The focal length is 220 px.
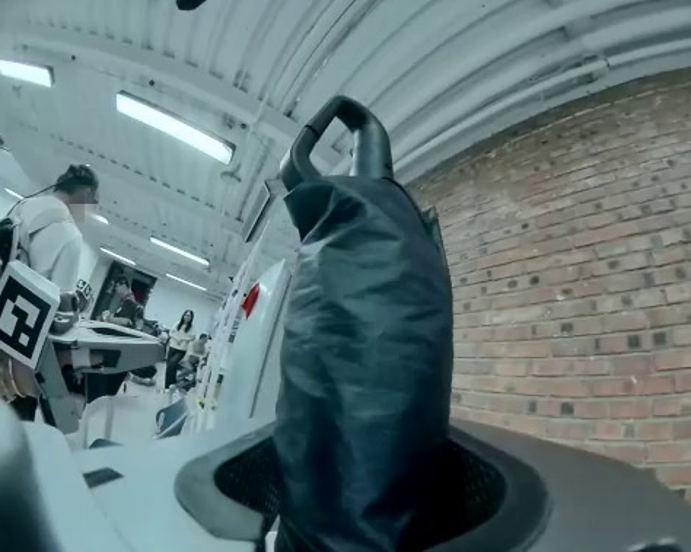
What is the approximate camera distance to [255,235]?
3.02 metres

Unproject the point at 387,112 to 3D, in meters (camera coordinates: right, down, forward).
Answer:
(0.286, -1.242, 1.485)

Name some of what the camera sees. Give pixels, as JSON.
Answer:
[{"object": "umbrella", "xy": [365, 361]}]

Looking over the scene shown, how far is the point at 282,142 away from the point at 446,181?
1315mm

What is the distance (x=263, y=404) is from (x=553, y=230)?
1218 mm

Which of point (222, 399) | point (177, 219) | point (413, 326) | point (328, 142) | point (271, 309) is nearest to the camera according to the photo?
point (413, 326)

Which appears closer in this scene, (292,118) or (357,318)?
(357,318)

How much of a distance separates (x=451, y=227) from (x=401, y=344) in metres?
1.13

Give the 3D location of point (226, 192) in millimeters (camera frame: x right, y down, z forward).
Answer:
(-1573, -1126, 2744)

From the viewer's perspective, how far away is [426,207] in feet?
4.20

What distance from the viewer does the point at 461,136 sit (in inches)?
45.99

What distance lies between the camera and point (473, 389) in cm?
61.7

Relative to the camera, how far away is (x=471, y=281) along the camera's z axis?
81.8 centimetres

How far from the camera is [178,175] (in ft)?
8.36

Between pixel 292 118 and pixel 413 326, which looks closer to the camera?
pixel 413 326

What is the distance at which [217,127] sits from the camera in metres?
1.82

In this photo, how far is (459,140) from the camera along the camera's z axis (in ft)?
3.92

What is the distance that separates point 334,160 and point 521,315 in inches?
71.99
